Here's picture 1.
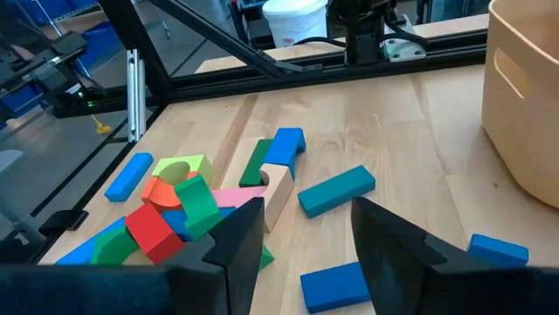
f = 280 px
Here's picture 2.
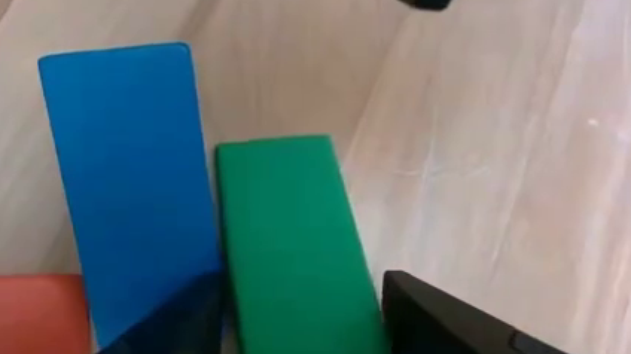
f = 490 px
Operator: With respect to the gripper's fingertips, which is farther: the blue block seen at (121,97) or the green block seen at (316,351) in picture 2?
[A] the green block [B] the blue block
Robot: [B]
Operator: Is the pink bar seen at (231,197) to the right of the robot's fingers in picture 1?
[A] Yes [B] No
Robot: [B]
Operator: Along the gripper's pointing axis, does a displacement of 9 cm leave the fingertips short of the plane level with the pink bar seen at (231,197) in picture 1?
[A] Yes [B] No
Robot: [A]
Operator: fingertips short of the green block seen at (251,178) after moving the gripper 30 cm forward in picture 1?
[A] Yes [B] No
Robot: [B]
